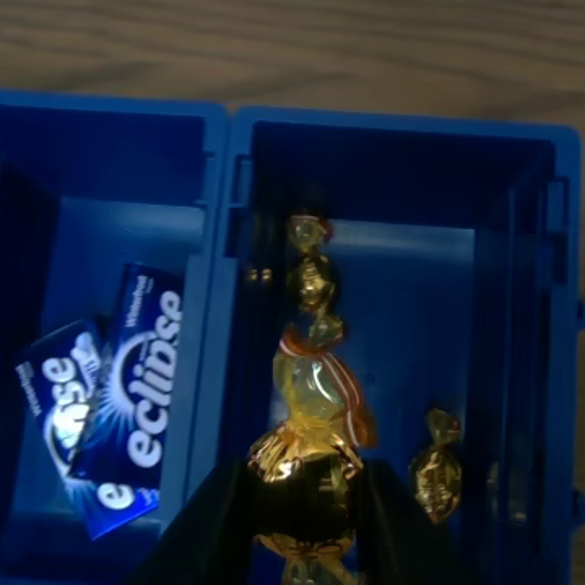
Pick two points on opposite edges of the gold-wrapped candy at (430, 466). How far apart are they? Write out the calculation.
Physical size ≈ 1.8 cm
Edge pixels: (411, 466), (460, 466)
Size in pixels = 460 − 411 = 49 px
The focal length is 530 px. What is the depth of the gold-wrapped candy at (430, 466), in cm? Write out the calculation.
Depth = focal length × physical size / size in pixels = 530 × 1.8 / 49 = 19.5 cm
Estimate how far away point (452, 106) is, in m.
0.239
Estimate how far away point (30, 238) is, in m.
0.212
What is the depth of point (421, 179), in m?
0.183
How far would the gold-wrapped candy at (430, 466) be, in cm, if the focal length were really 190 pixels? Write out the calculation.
Depth = focal length × physical size / size in pixels = 190 × 1.8 / 49 = 7.0 cm
